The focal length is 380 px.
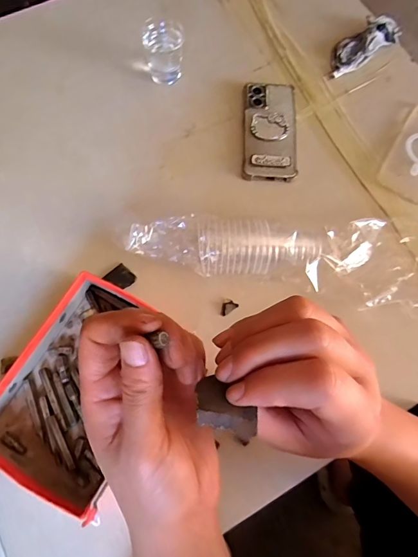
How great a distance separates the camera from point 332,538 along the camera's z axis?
0.76 m

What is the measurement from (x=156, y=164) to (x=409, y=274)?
0.35 meters

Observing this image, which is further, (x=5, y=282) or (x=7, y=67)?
(x=7, y=67)

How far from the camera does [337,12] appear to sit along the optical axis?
2.035ft

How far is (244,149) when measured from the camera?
0.53 meters

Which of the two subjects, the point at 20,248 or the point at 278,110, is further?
the point at 278,110

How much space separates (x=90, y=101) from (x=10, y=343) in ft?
1.18

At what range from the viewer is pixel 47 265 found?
18.97 inches

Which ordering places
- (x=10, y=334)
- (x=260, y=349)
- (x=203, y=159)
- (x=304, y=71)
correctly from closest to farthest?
(x=260, y=349) → (x=10, y=334) → (x=203, y=159) → (x=304, y=71)

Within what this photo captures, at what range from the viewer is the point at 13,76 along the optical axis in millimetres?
566

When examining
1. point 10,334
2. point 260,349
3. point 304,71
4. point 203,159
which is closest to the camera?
point 260,349

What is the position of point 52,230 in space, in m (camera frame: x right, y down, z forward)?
(-0.204, -0.062, 0.496)

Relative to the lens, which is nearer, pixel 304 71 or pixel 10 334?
pixel 10 334

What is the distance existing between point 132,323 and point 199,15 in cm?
62.1

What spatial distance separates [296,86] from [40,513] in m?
0.65

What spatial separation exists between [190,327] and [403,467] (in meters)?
0.26

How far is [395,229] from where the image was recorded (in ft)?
1.66

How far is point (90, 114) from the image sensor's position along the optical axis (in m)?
0.55

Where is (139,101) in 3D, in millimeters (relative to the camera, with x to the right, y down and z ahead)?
(-104, -264, 568)

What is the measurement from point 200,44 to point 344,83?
235 millimetres

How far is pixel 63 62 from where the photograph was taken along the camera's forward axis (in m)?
0.57

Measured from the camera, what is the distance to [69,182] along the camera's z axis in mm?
515

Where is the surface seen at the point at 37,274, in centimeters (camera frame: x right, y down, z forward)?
(-21.5, -0.4, 47.8)
